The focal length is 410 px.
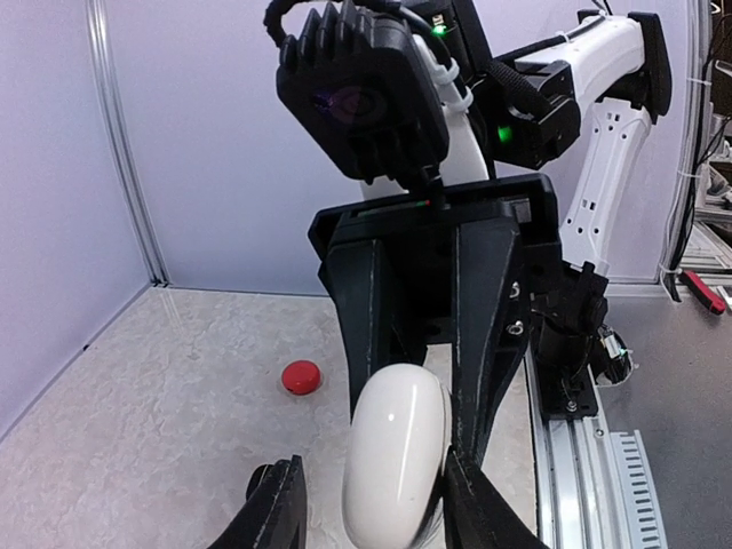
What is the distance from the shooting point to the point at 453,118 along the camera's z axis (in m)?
0.129

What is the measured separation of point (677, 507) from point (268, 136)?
0.750 meters

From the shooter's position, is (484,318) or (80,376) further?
(80,376)

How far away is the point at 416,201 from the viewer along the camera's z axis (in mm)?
150

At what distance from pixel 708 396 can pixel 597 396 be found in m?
0.166

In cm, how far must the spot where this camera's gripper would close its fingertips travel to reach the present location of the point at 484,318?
5.4

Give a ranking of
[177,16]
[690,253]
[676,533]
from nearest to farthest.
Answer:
[676,533] → [177,16] → [690,253]

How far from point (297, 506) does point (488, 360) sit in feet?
0.214

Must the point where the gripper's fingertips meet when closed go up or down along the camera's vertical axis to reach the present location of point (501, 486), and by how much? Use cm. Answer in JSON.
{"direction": "down", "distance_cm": 15.6}

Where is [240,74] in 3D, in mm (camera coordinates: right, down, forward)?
(-207, -327, 585)

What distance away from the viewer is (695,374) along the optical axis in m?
0.406

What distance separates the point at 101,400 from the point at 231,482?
10.49 inches

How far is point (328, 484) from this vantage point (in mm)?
369

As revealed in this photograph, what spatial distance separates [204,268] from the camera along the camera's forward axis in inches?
31.60

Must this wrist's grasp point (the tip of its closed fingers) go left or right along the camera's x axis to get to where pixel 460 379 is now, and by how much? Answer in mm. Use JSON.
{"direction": "right", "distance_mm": 25}

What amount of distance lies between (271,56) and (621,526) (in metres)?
0.753

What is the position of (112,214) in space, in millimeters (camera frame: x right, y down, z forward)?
(-508, -121, 692)

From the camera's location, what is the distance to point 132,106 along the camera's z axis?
2.120 feet

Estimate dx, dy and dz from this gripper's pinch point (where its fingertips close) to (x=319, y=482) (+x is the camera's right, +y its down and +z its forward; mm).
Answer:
(-49, 158, 277)

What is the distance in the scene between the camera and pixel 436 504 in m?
0.088

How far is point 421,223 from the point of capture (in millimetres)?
140

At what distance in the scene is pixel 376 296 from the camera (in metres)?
0.131

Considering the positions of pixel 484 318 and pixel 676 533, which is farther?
pixel 676 533

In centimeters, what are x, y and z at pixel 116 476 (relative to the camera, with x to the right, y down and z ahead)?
(-29.5, 23.6, 37.0)

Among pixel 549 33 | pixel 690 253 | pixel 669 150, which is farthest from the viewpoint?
pixel 690 253

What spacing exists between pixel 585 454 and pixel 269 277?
62.4 cm

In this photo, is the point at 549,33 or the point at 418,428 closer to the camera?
the point at 418,428
